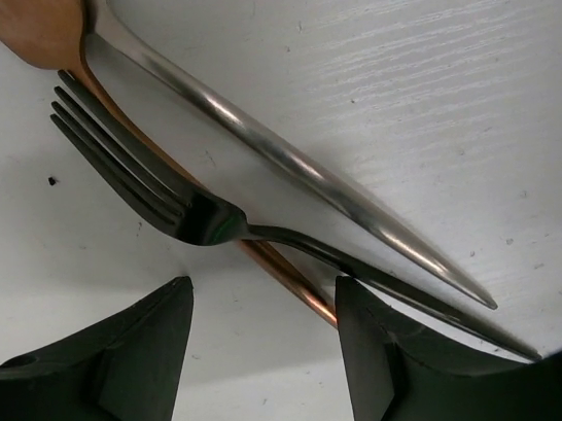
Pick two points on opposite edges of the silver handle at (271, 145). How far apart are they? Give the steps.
Real span ≈ 15.8 cm
Endpoints: (96, 12), (474, 299)
Apparent span = √((474 − 96)² + (299 − 12)²) = 475 px
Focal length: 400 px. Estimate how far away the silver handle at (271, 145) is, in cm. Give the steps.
Distance from the camera = focal length × real span ÷ apparent span = 400 × 15.8 ÷ 475 = 13.3 cm
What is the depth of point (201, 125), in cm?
11.6
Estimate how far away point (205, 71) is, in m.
0.108
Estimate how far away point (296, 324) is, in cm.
16.4
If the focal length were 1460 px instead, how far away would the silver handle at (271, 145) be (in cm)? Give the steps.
Distance from the camera = focal length × real span ÷ apparent span = 1460 × 15.8 ÷ 475 = 48.6 cm
